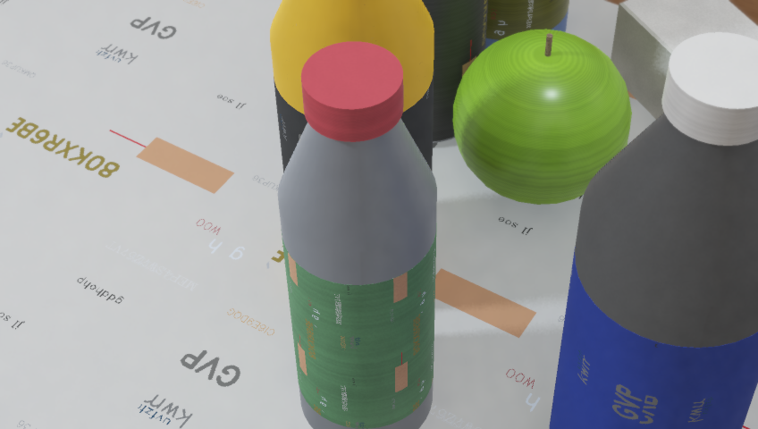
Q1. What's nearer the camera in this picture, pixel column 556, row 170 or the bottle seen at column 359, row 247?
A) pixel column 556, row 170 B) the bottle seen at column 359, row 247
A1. B)

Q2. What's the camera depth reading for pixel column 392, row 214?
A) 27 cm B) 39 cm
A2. B)

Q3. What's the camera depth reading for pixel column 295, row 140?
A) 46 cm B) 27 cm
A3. A)

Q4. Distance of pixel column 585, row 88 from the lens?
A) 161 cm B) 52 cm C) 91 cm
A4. B)

